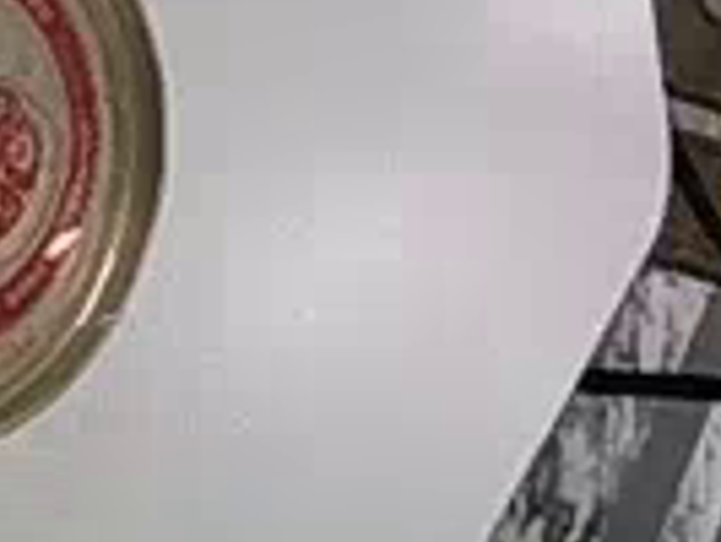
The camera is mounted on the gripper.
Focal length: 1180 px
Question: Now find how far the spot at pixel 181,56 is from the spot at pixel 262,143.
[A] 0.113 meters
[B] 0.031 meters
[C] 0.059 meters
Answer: B

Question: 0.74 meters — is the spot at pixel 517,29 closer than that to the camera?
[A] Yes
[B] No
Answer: A

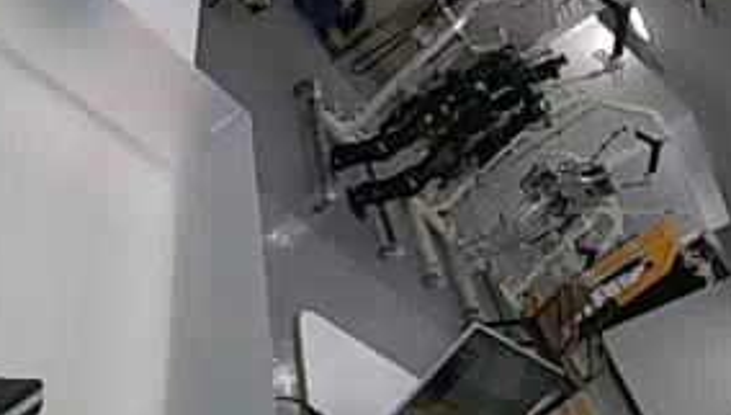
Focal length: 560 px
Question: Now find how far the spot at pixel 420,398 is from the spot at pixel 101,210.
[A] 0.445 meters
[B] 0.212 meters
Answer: A

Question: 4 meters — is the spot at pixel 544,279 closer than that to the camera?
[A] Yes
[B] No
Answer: B

